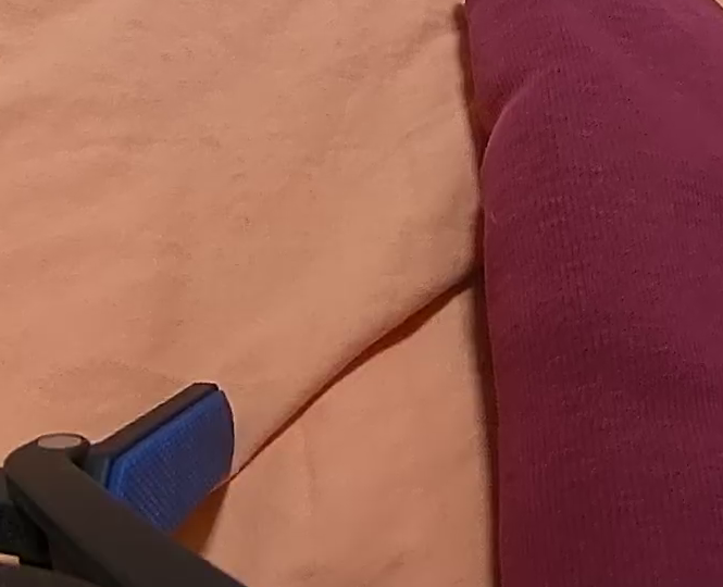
Query: Camera distance of the spot at (689, 173), in centimetres?
Result: 14.5 centimeters.
Query: Between the dark red knitted garment at (658, 209) and the spot at (144, 319), how far is it, in centimetres?
Result: 10.4 centimeters.
Query: Depth comparison between the spot at (71, 232) and the dark red knitted garment at (658, 209): which is farther?
Result: The spot at (71, 232).
Query: how far the spot at (222, 460) from the spot at (216, 29)
[centimetres]
Result: 13.4 centimeters.
Query: Estimate depth: the spot at (15, 325). [centimetres]
Result: 15.9 centimeters.
Query: Estimate how far from the lens the spot at (421, 127) is. [centimetres]
Result: 21.6 centimeters.
Query: Report the depth value at the spot at (222, 460). [centimetres]
Result: 13.8 centimeters.
Query: Who's farther from the camera here, the spot at (216, 29) or the spot at (144, 319)?
Result: The spot at (216, 29).
